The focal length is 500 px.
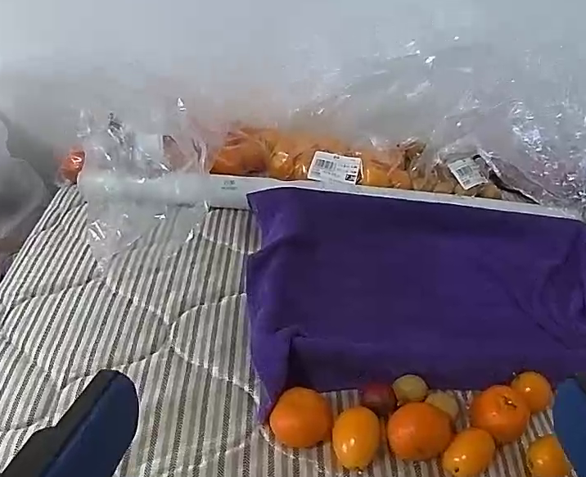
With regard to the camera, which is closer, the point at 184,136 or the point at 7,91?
the point at 184,136

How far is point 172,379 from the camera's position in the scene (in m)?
0.351

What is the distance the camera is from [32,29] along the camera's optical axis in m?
0.570

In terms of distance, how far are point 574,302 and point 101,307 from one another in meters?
0.430

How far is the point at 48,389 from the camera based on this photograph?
33.2cm

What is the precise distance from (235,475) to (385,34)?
1.698 ft

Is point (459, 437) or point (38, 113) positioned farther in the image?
point (38, 113)

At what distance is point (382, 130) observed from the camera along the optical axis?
600 mm

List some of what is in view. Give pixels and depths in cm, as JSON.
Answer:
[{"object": "purple towel", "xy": [437, 294], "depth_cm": 43.7}]

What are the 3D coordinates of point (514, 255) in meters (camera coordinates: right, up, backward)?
(0.225, -0.018, -0.480)

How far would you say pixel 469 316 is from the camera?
1.360 feet

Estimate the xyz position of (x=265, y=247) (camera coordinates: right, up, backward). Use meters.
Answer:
(-0.023, -0.008, -0.419)

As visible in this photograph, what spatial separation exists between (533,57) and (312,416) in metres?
0.488

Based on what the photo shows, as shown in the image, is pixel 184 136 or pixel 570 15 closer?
pixel 184 136

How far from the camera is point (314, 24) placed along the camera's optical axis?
1.892 feet

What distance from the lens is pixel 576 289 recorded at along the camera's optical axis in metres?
0.439

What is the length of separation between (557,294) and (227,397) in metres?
0.320

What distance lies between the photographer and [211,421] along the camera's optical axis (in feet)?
1.068
